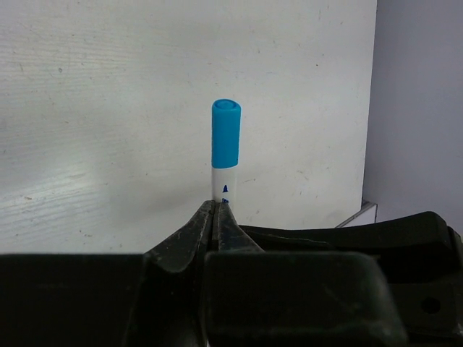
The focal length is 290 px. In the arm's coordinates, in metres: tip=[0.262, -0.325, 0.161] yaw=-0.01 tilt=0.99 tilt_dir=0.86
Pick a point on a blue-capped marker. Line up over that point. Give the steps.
Blue-capped marker: at (226, 110)
Where the gripper would land: (109, 172)
Error right in the picture ≈ -0.015 m, ignoring height (the point only appears right of the landing spot because of the viewpoint)
Error up in the picture ≈ 0.049 m
Picture right, in the arm's axes = (cos(yaw), sin(yaw)) = (cos(-0.01), sin(-0.01)) = (1.000, -0.010)
Picture up, in the arm's axes = (-sin(yaw), cos(yaw)) = (0.010, 1.000)
Move = error right × picture right + error up × picture up = -0.015 × (1.000, -0.010) + 0.049 × (0.010, 1.000) = (-0.015, 0.049) m
Target = tip + move = (0.262, -0.325) + (-0.015, 0.049) = (0.247, -0.276) m
Distance to move = √((-0.015)² + 0.049²) = 0.051 m
Lined up to begin with (within 0.02 m)? 0.051 ≥ 0.02, so no
